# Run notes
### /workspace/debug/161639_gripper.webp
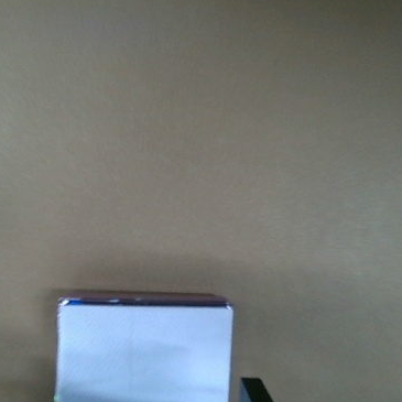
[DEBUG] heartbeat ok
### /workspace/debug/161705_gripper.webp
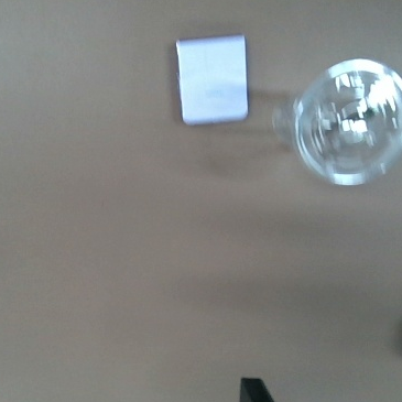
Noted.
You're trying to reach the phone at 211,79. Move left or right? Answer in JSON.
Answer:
{"value": "right"}
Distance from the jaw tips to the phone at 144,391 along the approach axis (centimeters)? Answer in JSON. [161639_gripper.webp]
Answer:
{"value_cm": 1.8}
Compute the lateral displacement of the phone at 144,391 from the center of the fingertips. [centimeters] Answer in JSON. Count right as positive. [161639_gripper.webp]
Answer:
{"right_cm": 1.0}
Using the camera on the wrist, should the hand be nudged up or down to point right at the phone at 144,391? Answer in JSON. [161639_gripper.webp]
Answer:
{"value": "down"}
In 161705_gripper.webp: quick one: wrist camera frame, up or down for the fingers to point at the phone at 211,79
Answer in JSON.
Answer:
{"value": "up"}
